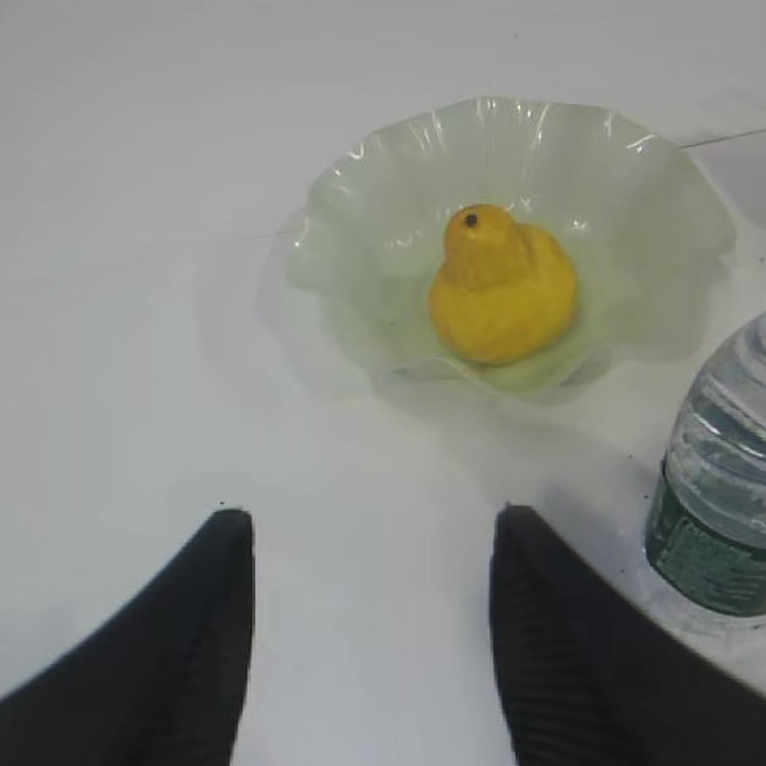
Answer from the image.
1. How far into the scene is the pear, counting from the camera (meters)?
Approximately 0.370 metres
2. How wide does the hand have to open to take the pear (meters)?
Approximately 0.070 metres
